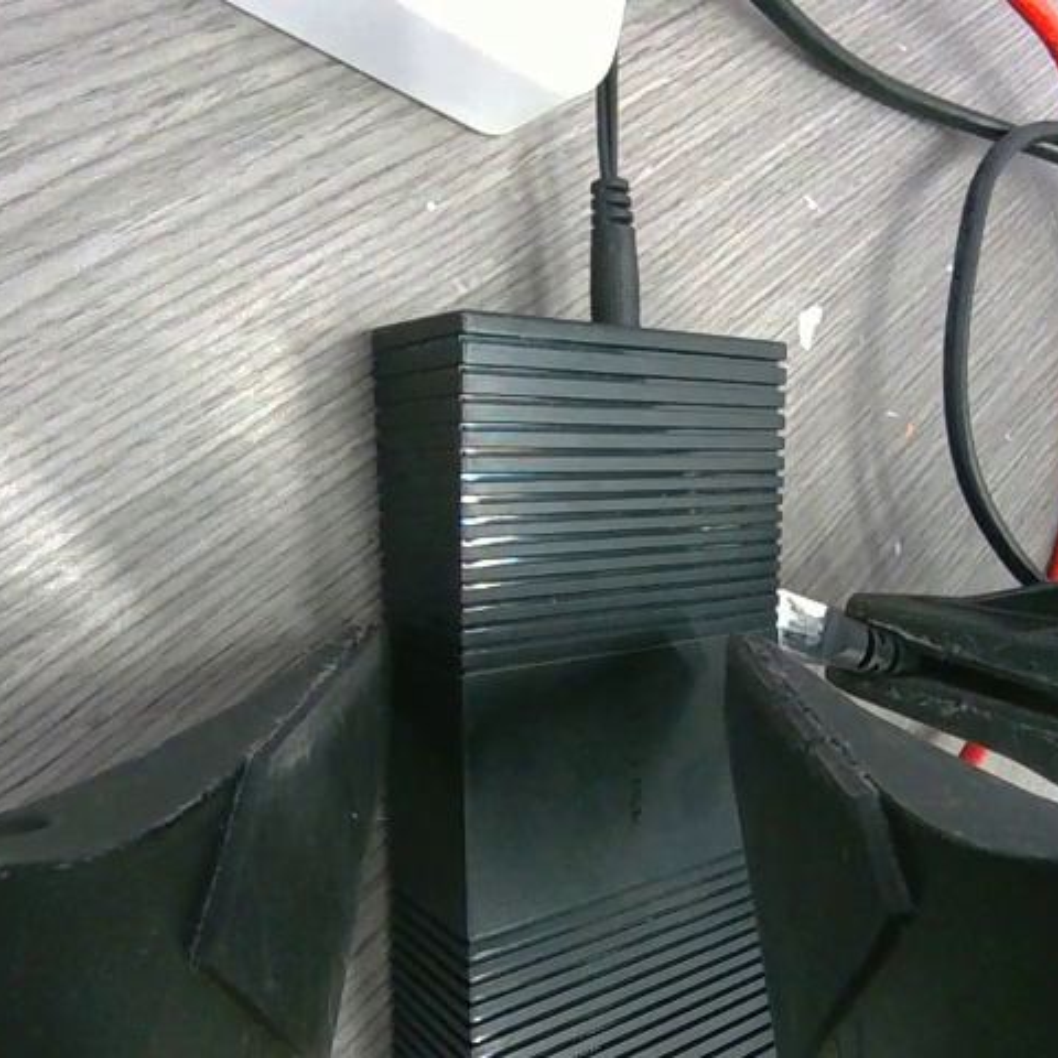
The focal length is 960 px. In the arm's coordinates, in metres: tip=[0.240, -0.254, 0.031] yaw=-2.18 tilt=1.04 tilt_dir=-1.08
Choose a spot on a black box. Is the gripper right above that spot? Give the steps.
Black box: pixel (574, 435)
Going straight down, the gripper lands at: (554, 649)
Offset right in the picture ≈ -0.004 m
Offset up in the picture ≈ 0.032 m
Picture right, in the arm's axes = (cos(yaw), sin(yaw)) = (cos(-2.18), sin(-2.18)) = (-0.572, -0.820)
Picture up, in the arm's axes = (-sin(yaw), cos(yaw)) = (0.820, -0.572)
Move = offset right * picture right + offset up * picture up = -0.004 * (-0.572, -0.820) + 0.032 * (0.820, -0.572) = (0.029, -0.015) m
Goal = tip + move = (0.240, -0.254) + (0.029, -0.015) = (0.269, -0.269) m
Distance to move = sqrt(0.029^2 + (-0.015)^2) = 0.033 m
Lined up (within 0.02 m)? 0.033 >= 0.02, so no
